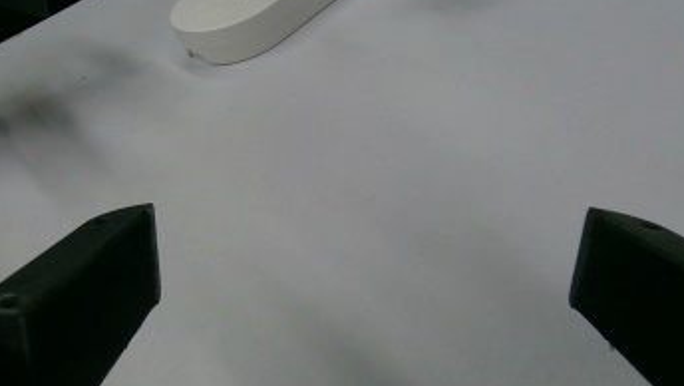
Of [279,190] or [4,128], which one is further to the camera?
[4,128]

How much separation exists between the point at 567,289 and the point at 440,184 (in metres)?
0.07

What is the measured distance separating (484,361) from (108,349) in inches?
4.87

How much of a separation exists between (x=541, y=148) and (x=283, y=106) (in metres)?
0.15

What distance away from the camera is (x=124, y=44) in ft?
1.26

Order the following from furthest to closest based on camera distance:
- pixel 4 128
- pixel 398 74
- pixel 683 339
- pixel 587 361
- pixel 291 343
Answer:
pixel 4 128 → pixel 398 74 → pixel 291 343 → pixel 587 361 → pixel 683 339

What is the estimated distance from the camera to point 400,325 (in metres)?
0.17

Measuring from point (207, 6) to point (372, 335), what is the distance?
0.27 m

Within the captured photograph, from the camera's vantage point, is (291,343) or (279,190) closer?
(291,343)

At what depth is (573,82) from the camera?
0.23m

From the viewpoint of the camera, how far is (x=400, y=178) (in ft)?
0.70

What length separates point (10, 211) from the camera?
0.26 meters

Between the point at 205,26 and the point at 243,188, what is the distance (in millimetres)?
141

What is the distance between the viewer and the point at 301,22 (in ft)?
1.06

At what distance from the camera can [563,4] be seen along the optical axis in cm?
27.1

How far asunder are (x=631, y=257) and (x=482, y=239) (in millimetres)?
111

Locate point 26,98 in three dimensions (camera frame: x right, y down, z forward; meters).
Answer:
(-0.278, -0.083, 0.361)

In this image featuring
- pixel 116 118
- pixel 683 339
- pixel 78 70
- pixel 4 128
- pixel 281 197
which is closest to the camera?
pixel 683 339

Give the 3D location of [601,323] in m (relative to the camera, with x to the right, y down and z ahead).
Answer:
(0.046, 0.023, 0.079)

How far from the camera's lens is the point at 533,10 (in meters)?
0.27

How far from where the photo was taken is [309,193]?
219 mm

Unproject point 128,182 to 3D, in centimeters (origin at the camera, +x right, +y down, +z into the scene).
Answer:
(-13.1, -0.7, 25.6)
